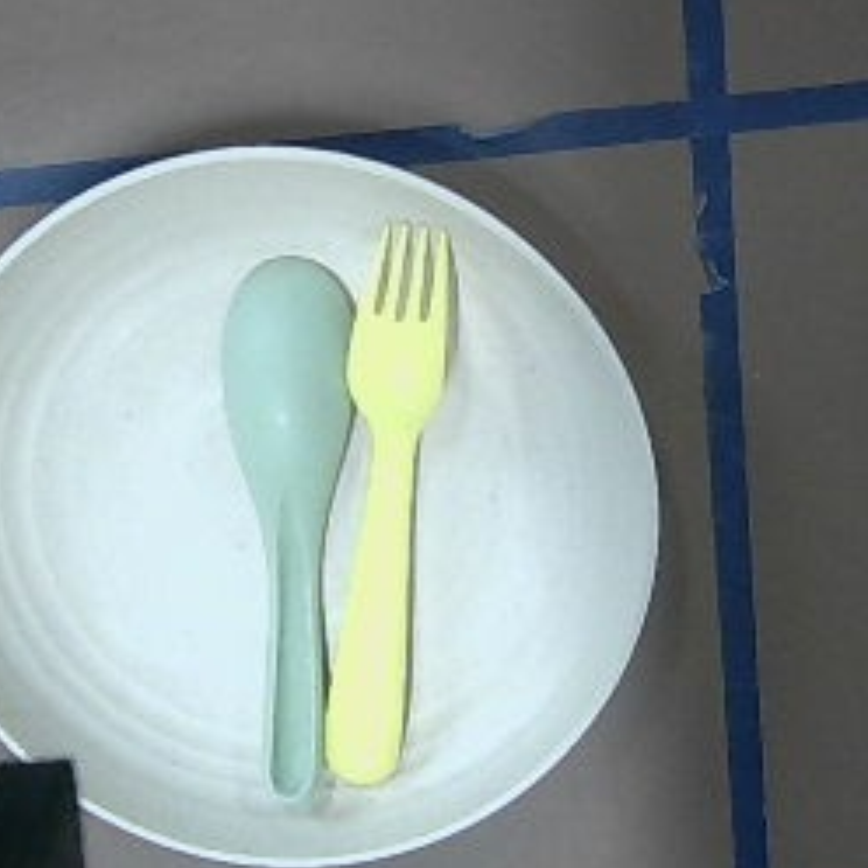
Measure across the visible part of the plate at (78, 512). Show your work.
Actual size ≈ 20.0 cm
Edge pixels: (280, 148), (280, 866)
Size in pixels = 866 - 148 = 718 px
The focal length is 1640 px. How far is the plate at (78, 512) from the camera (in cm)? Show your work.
Distance from the camera = focal length · actual size / size in pixels = 1640 · 20.0 / 718 = 45.7 cm
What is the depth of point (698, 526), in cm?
45.5
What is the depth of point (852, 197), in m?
0.428
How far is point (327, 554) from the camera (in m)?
0.459
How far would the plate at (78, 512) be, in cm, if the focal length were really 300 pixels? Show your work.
Distance from the camera = focal length · actual size / size in pixels = 300 · 20.0 / 718 = 8.4 cm
